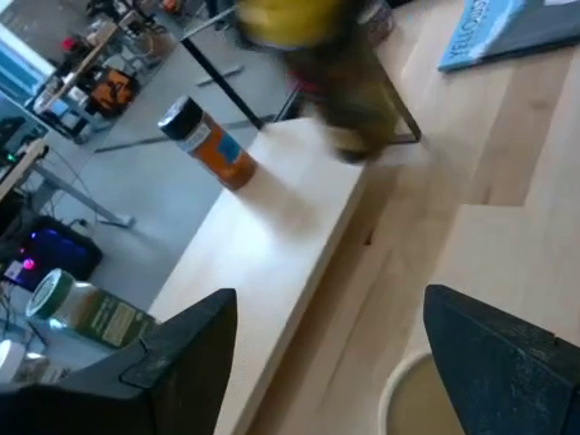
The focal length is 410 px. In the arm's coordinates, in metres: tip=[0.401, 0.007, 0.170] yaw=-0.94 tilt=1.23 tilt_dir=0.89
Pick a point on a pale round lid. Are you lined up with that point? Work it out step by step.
Pale round lid: at (407, 402)
Going straight down, the gripper lands at: (431, 401)
Offset right in the image: about -0.009 m
Offset up in the image: about 0.001 m
Image right, in the arm's axes = (cos(yaw), sin(yaw)) = (cos(-0.94), sin(-0.94)) = (0.590, -0.808)
Image up, in the arm's axes = (-sin(yaw), cos(yaw)) = (0.808, 0.590)
Move = offset right * image right + offset up * image up = -0.009 * (0.590, -0.808) + 0.001 * (0.808, 0.590) = (-0.005, 0.008) m
Goal = tip + move = (0.401, 0.007) + (-0.005, 0.008) = (0.396, 0.015) m
Distance to move = sqrt((-0.005)^2 + 0.008^2) = 0.009 m
Lined up (within 0.02 m)? 0.009 < 0.02, so yes
